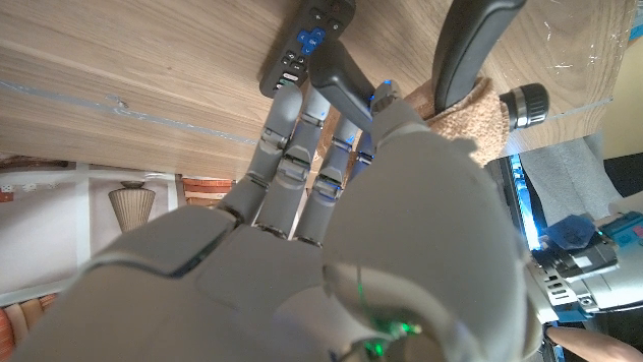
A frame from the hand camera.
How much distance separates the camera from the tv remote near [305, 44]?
207 millimeters

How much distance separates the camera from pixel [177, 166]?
528 millimeters

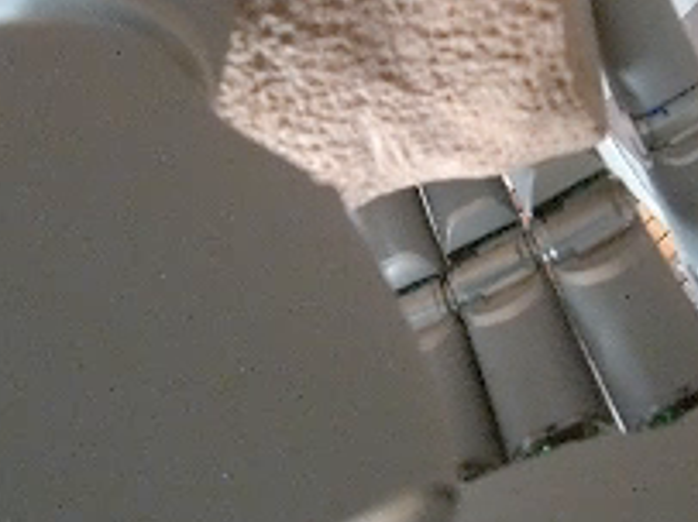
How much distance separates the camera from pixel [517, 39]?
107 millimeters

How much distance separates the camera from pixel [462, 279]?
137 millimeters

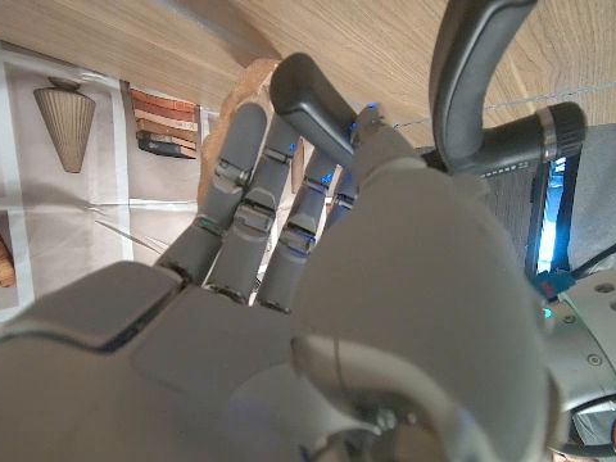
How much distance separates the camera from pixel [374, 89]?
496 millimeters

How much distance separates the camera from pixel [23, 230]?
424 millimeters

